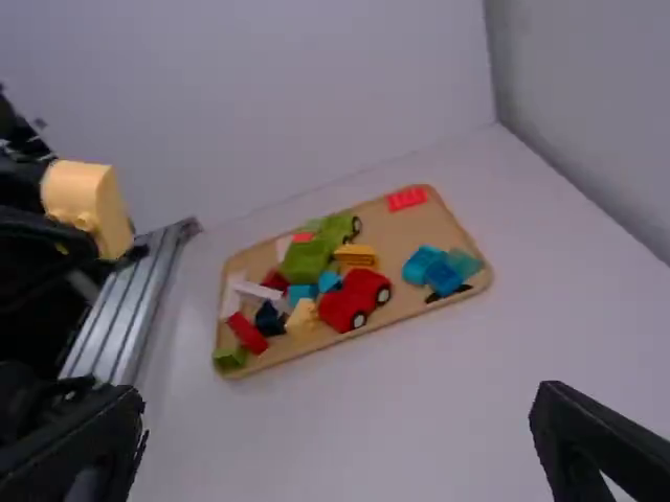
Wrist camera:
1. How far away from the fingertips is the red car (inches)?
16.7 inches, roughly.
